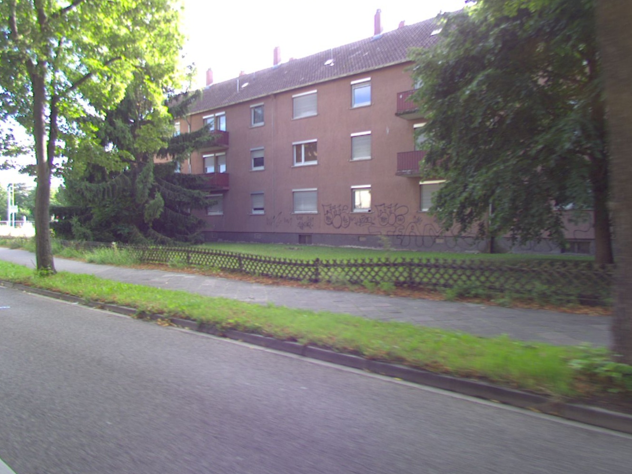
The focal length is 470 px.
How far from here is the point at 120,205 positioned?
80.5 feet

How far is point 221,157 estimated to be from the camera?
106ft

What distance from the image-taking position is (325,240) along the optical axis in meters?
26.9

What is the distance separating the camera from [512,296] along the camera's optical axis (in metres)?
8.66

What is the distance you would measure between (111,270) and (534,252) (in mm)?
16651

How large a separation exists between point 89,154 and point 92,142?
366 millimetres

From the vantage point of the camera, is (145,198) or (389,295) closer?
(389,295)

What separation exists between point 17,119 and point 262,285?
8.84 m

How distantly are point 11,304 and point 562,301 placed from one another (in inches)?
412

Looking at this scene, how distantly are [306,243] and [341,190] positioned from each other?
3.91 meters

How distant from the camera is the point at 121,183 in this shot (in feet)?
82.9

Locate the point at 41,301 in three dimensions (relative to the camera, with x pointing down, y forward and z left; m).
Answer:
(1.39, 10.02, 6.01)

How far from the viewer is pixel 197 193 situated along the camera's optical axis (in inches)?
1197

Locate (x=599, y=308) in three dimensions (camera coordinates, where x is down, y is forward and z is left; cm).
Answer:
(106, 770, -434)

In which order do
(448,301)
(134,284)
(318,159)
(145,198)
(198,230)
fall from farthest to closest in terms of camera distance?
(318,159), (198,230), (145,198), (134,284), (448,301)

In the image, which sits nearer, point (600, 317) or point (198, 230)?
point (600, 317)

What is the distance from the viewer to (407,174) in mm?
22492

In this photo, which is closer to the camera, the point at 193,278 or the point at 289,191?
the point at 193,278

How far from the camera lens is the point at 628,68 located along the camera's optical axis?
422 cm

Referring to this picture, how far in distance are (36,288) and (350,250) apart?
17136mm

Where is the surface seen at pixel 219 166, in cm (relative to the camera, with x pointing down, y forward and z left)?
(-481, 3253, 675)

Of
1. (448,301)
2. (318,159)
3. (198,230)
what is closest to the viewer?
(448,301)

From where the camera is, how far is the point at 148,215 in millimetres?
23278
